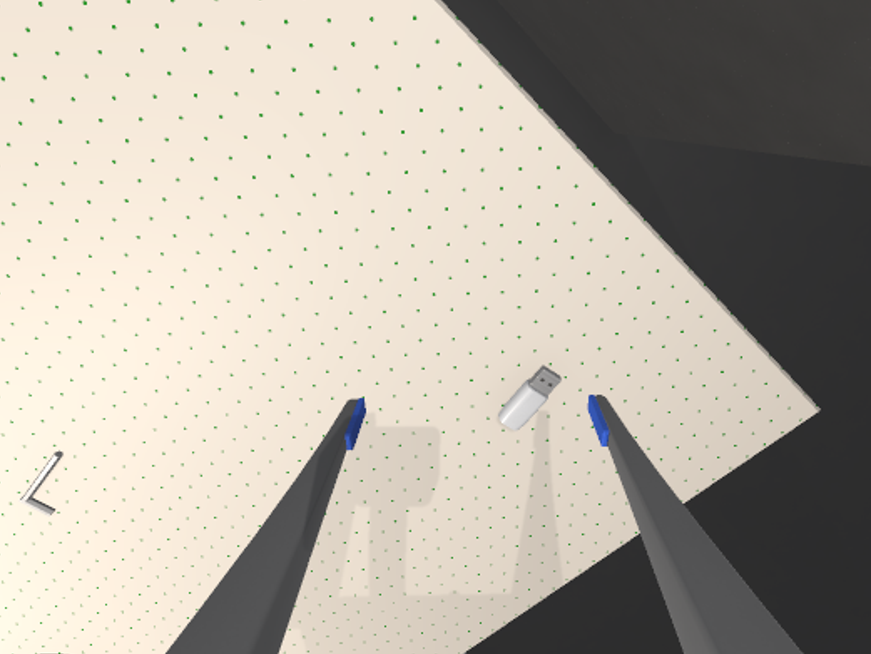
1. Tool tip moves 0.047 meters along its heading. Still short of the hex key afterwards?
Yes
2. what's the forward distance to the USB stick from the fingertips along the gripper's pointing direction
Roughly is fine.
Only counting the approach direction, the USB stick is forward of the fingertip plane by 0.06 meters.
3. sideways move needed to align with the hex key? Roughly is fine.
The lateral move that lines the hand up with the hex key is 0.25 meters to the left.
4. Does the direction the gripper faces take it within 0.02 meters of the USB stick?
No
